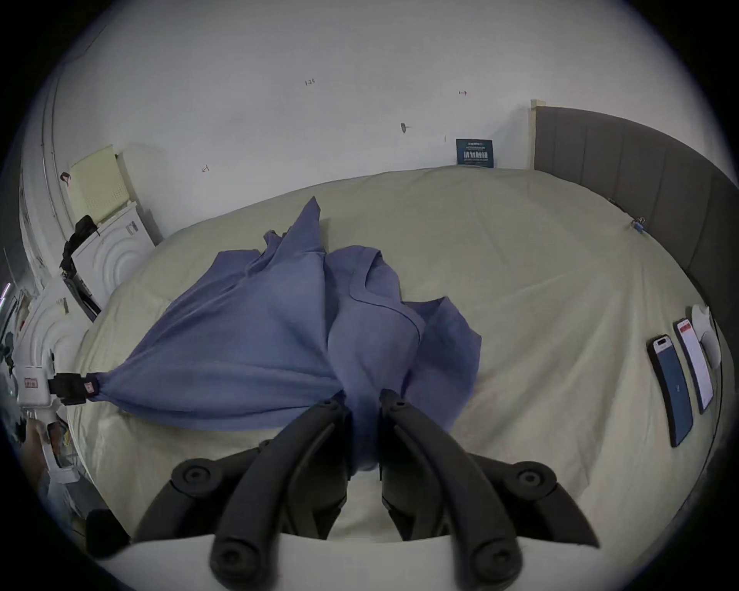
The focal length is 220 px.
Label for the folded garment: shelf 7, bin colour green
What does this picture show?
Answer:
It shows a black gripper holding part of a crumpled blue garment on a beige-covered bed, while another device holds it at the left.
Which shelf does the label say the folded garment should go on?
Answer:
Shelf 7
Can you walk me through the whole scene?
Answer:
A blue garment is spread over a surface with a beige cover, with one gripper pinching it in the foreground and another device holding it at the left. Two phones lie on the right side, near a grey padded headboard. Behind everything is a plain pale wall with a few small marks, and white equipment stands at the left.
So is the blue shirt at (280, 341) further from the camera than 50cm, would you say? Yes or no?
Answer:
No.
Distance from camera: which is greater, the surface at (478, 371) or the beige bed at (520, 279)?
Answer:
beige bed at (520, 279)
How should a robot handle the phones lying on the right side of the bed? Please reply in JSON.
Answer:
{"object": "phones", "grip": "gentle, by the side edges", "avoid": "pressing on the screens or dropping them"}
